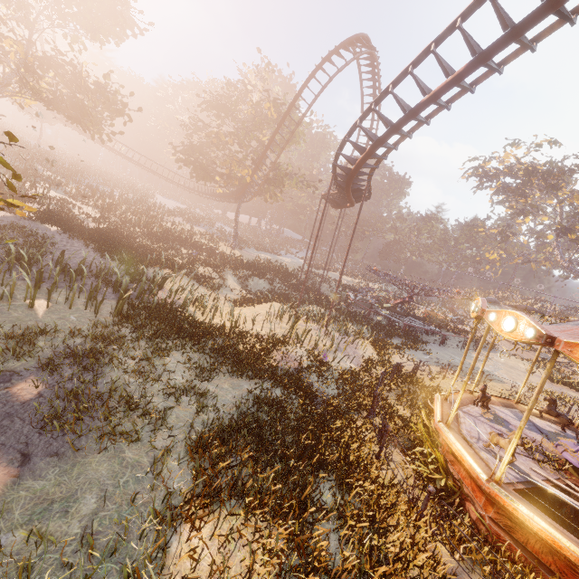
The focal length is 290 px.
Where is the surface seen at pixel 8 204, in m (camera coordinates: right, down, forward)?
(-4.32, -1.30, 4.45)

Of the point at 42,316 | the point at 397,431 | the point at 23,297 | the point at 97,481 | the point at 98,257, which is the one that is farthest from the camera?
the point at 98,257

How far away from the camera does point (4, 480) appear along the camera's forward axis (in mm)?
4152

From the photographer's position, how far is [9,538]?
3.54 m

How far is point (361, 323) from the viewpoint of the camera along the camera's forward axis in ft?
75.7

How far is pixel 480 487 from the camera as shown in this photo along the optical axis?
694 centimetres

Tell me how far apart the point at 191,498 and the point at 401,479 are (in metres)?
5.74

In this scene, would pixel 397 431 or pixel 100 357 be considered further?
pixel 397 431

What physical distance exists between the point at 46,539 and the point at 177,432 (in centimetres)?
259

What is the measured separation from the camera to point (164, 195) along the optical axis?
59500mm

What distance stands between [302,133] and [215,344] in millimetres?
29083

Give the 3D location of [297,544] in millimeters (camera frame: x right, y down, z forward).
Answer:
(114, 3773, 4289)

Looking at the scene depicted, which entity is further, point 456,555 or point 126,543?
point 456,555

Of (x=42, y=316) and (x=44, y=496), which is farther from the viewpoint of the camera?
(x=42, y=316)

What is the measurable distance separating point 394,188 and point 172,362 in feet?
266

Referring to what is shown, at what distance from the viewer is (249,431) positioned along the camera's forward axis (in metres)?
7.37

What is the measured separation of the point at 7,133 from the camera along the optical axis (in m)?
2.73

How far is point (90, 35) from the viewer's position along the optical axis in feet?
61.2

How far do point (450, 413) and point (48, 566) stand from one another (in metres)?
9.17

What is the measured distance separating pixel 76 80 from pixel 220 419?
22574 millimetres

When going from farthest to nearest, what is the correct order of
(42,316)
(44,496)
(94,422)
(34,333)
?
(42,316), (34,333), (94,422), (44,496)

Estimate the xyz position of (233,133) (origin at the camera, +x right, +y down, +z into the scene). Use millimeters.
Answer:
(-5991, -16804, 31172)

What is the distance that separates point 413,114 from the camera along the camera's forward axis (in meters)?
11.1
